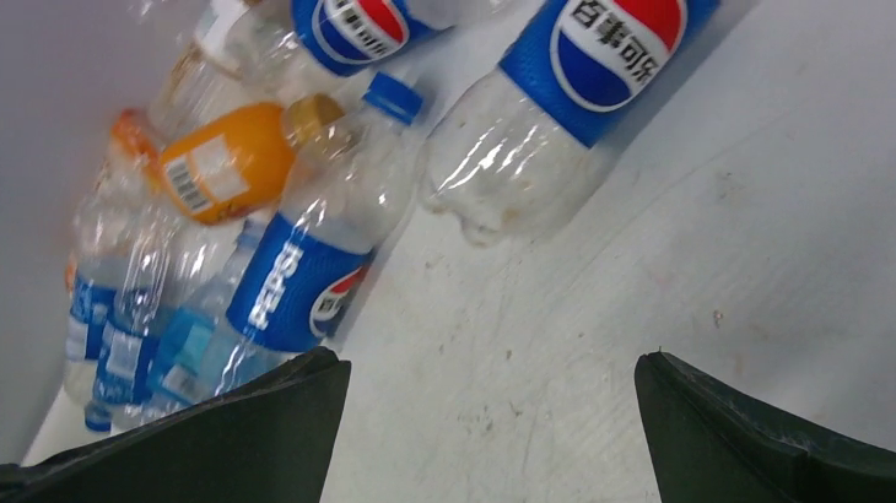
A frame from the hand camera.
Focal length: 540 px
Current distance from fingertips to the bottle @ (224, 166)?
10.2in in a straight line.
